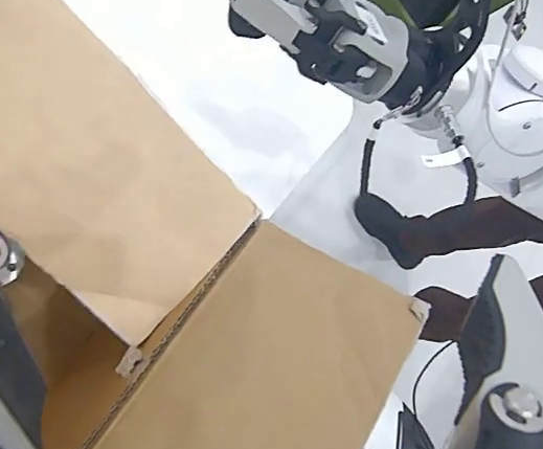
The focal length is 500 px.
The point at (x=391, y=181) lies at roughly 5.1 ft from the camera.
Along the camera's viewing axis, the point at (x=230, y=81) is 1.8 ft out.
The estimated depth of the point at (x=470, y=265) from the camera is 5.2 ft.
